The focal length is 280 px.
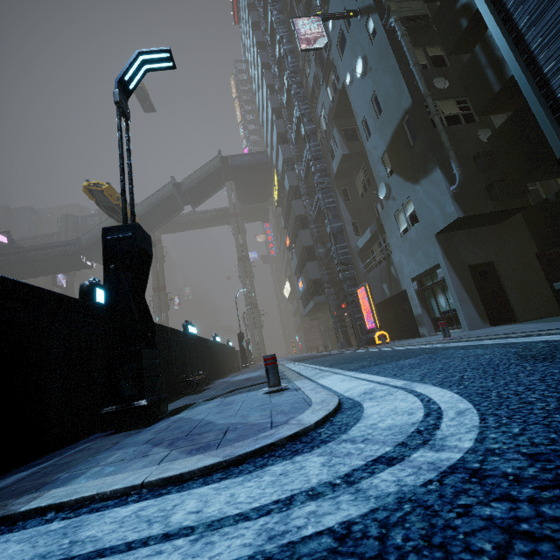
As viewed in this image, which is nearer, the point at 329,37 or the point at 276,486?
the point at 276,486

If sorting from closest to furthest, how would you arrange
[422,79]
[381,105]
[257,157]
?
[422,79]
[381,105]
[257,157]

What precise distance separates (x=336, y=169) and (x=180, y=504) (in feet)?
74.4

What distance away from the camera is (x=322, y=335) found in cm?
3756

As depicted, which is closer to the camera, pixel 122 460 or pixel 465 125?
pixel 122 460

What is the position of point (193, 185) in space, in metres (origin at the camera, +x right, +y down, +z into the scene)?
(-11.41, -12.45, 37.06)

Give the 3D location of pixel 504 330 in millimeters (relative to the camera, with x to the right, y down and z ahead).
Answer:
(5987, 1342, 7469)

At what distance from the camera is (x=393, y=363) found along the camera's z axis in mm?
5348

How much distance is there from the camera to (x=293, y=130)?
82.2 feet

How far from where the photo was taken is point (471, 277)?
1113 centimetres

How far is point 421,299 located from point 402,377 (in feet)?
37.3

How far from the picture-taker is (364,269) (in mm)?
19906

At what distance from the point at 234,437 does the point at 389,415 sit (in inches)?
48.3

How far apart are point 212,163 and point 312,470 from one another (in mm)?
41396

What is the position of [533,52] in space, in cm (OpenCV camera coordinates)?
(495, -443, 547)

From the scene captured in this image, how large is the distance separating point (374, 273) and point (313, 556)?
18.2 meters

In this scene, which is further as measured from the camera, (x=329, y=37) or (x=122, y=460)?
(x=329, y=37)

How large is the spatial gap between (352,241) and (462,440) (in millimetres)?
20639

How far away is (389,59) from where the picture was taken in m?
12.5

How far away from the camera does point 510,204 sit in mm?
10359

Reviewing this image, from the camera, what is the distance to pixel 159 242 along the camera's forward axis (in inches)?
2028

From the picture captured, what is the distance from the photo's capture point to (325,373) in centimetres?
614

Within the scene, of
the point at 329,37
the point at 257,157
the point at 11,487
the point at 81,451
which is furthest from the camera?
the point at 257,157
